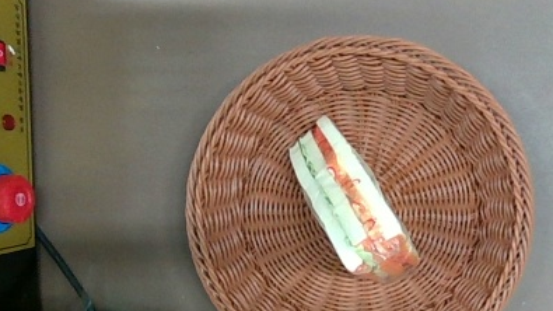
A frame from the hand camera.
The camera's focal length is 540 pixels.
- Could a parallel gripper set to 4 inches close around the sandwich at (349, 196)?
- Yes
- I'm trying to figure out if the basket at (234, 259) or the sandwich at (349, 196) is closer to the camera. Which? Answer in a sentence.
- Of the basket at (234, 259) and the sandwich at (349, 196), the one in front from the camera's view is the sandwich.
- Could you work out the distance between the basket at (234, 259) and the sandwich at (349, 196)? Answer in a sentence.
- The sandwich at (349, 196) lies at a distance from the basket at (234, 259) of about 0.143 meters.
